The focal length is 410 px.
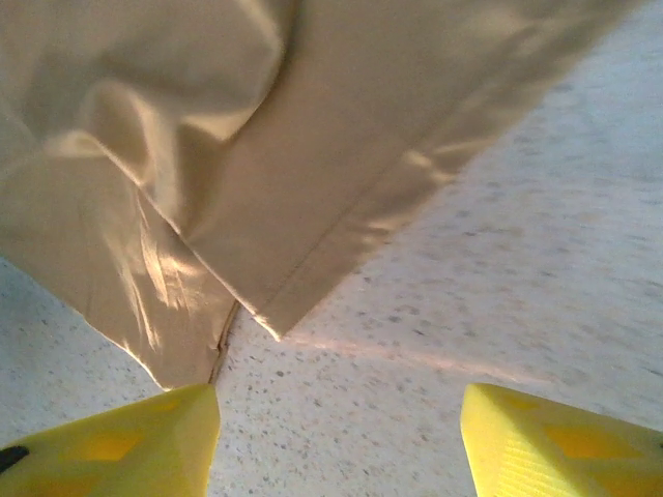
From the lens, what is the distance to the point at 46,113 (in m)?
0.217

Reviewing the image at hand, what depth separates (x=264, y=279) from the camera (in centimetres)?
19.5

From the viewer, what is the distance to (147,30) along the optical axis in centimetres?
18.2

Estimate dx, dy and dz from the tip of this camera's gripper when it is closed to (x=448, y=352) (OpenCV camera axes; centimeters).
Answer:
(4.8, 0.8, 8.0)

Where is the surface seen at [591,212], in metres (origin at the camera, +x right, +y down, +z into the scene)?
(0.090, -0.014, 0.140)

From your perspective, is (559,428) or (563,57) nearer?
(559,428)

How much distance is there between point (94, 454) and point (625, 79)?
0.171 m

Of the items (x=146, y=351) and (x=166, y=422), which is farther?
(x=146, y=351)

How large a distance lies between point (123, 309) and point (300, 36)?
18.0cm

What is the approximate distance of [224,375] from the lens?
22.3 centimetres

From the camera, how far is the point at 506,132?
0.143 m

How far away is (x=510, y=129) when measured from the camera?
0.466 ft

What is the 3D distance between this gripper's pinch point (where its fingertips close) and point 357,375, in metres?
0.103

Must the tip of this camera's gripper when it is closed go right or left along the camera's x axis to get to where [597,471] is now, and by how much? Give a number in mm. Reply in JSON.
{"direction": "right", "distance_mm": 36}

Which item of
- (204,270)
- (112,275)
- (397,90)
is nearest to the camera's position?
(397,90)

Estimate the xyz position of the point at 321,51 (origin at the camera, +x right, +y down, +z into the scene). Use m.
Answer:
(-0.004, -0.079, 0.157)

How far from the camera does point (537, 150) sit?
14.1 centimetres

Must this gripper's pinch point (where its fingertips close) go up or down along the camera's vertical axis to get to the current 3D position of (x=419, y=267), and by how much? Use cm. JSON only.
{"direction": "up", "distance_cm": 2.8}

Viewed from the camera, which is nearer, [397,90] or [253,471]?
[397,90]

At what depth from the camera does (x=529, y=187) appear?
145 millimetres

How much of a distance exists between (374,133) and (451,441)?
0.141 metres

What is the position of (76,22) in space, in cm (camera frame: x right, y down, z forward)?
(-12.4, -11.2, 19.4)

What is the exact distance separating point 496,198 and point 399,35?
69mm

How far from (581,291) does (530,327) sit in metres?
0.023

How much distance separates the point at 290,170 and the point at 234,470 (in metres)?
0.184

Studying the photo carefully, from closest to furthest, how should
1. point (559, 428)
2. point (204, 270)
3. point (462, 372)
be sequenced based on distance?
point (559, 428), point (462, 372), point (204, 270)

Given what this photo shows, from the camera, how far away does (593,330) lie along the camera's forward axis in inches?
5.91
